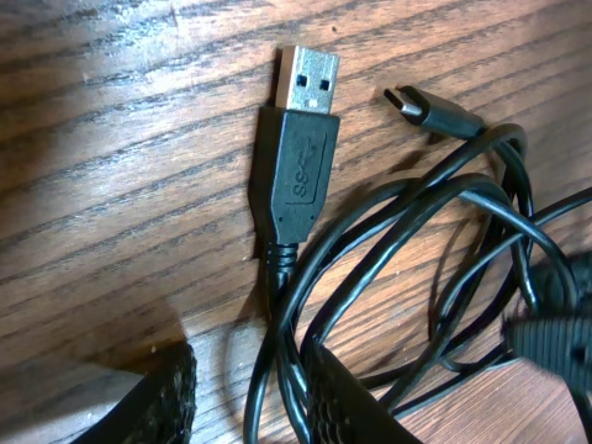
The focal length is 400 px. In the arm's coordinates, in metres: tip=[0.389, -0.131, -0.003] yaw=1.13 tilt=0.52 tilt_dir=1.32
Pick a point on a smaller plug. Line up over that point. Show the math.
Smaller plug: at (429, 111)
Going straight down, the gripper lands at: (233, 343)
Gap right in the picture ≈ 0.050 m
Gap up in the picture ≈ 0.057 m
Picture right, in the arm's axes = (cos(yaw), sin(yaw)) = (cos(1.13), sin(1.13)) = (0.427, 0.904)
Picture up, in the arm's axes = (-sin(yaw), cos(yaw)) = (-0.904, 0.427)
Move = gap right × picture right + gap up × picture up = 0.050 × (0.427, 0.904) + 0.057 × (-0.904, 0.427) = (-0.030, 0.070) m
Goal = tip + move = (0.389, -0.131) + (-0.030, 0.070) = (0.359, -0.061) m
Length of the move = √((-0.030)² + 0.070²) = 0.076 m
Lined up before moving (within 0.02 m)? 0.076 ≥ 0.02, so no
